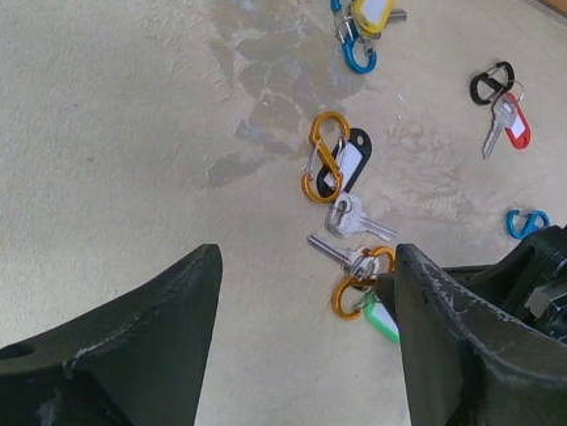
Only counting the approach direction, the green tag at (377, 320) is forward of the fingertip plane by 2.2 in.
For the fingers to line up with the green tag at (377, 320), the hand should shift 1.3 in to the right.
